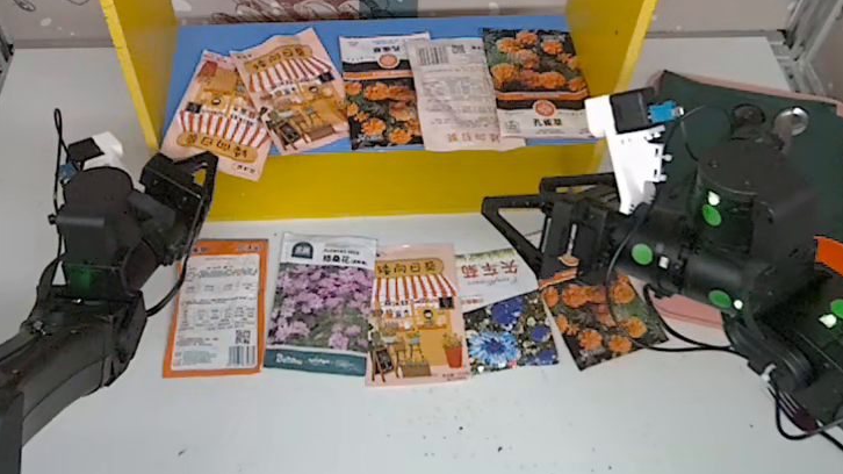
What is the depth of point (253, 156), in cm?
91.6
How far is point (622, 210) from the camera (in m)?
0.638
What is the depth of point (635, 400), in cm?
90.7
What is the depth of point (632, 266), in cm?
62.6
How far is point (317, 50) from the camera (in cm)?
102.5
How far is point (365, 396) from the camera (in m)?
0.907
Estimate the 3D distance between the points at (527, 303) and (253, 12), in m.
0.583
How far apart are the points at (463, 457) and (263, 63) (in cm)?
48.6
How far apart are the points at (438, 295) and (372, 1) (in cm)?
46.8
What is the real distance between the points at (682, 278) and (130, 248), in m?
0.445
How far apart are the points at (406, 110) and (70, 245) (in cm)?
41.4
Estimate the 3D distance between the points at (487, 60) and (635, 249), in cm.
42.5
